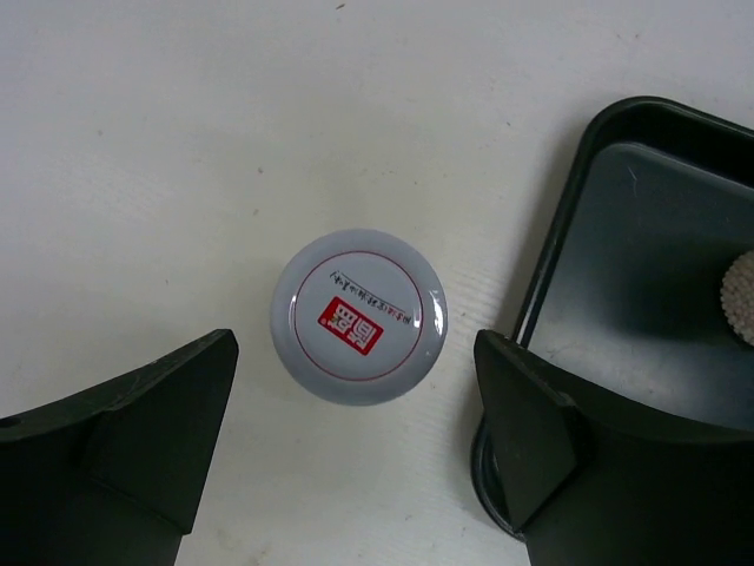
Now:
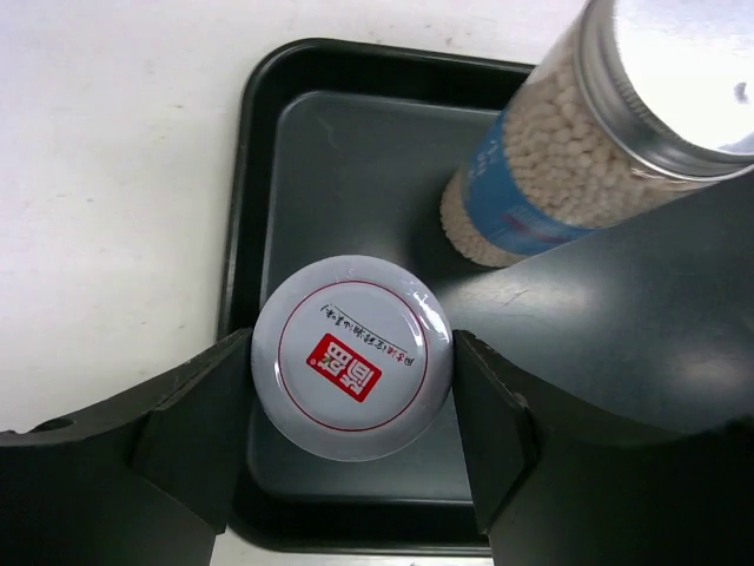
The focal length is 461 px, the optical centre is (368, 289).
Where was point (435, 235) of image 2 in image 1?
[709, 303]
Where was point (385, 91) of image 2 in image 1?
[699, 159]
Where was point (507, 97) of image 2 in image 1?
out of view
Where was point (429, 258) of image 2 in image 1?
[698, 323]
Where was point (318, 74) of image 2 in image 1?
[645, 129]
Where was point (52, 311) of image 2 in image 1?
hidden
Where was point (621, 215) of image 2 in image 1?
out of view
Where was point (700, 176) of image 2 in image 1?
out of view
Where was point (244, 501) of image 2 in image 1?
[490, 488]
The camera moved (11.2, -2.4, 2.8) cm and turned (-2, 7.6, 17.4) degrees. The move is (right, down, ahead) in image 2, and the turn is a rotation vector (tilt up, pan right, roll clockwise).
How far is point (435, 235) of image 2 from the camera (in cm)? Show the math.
In image 1: (709, 303)
Lens distortion: small
Without the rotation = (709, 303) rotated by (2, -7.6, -17.4) degrees = (612, 201)
Disparity in x = 612 − 435 = 177 px
Pixels from centre = 612 − 368 = 244 px
Depth = (focal length × move right − pixels from centre × move ahead) ÷ disparity = (461 × 11.2 − 244 × 2.8) ÷ 177 = (5163.2 − 683.2) ÷ 177 = 4480 ÷ 177 = 25.3 cm
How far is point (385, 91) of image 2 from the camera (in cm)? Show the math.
In image 1: (699, 159)
Lens distortion: small
Without the rotation = (699, 159) rotated by (2, -7.6, -17.4) degrees = (567, 73)
Disparity in x = 567 − 385 = 182 px
Pixels from centre = 567 − 368 = 199 px
Depth = (focal length × move right − pixels from centre × move ahead) ÷ disparity = (461 × 11.2 − 199 × 2.8) ÷ 182 = (5163.2 − 557.2) ÷ 182 = 4606 ÷ 182 = 25.3 cm
